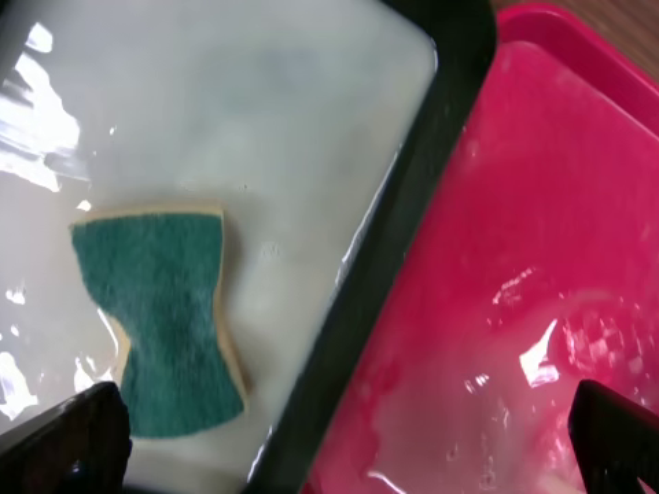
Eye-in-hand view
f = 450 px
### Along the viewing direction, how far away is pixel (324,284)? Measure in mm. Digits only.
214

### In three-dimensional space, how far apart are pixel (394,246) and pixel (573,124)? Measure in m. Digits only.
0.137

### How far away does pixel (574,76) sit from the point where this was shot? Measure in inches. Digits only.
9.5

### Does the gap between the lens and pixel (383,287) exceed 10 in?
no

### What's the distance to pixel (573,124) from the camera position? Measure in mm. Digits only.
244

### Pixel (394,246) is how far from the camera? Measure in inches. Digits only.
7.7

